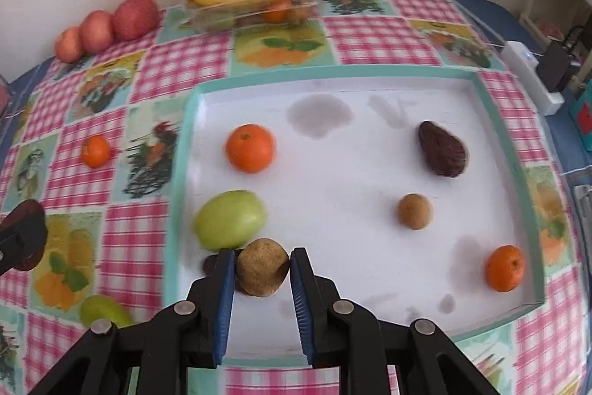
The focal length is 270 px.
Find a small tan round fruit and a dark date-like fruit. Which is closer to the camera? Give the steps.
Small tan round fruit: pixel (264, 262), depth ≈ 11.4 cm
Dark date-like fruit: pixel (444, 154), depth ≈ 17.2 cm
Comparison: 11.4 < 17.2
Closer to the camera: small tan round fruit
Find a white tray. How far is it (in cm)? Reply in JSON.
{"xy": [331, 192], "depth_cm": 20.5}
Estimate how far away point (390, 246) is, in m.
0.18
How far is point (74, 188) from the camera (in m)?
0.26
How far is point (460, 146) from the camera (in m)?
0.17
